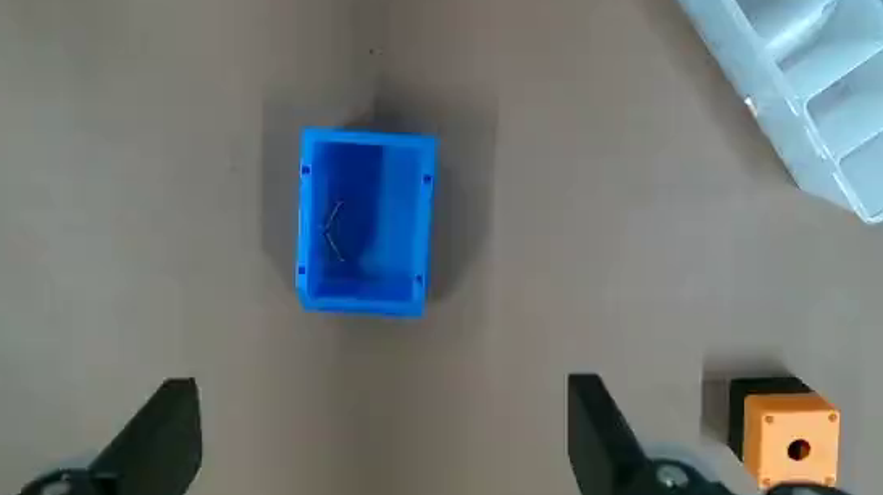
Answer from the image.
Fingertips to the box @ [307, 239], what's the distance, in millimetres? Reply in plain English. It measures 391 mm.
